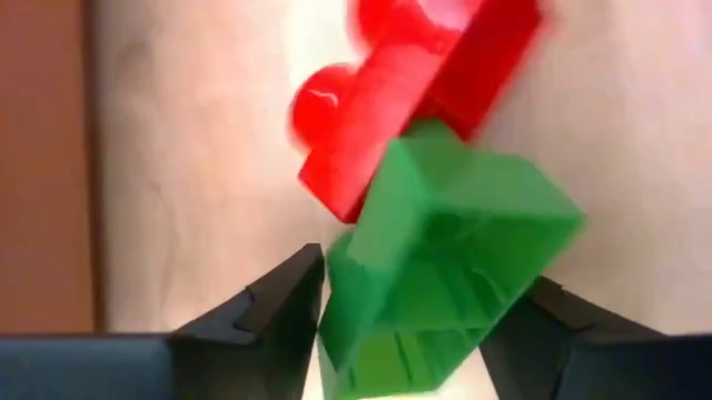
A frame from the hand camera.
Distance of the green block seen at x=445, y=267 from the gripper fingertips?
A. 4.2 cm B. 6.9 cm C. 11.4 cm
A
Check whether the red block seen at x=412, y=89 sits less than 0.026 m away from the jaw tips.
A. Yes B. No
B
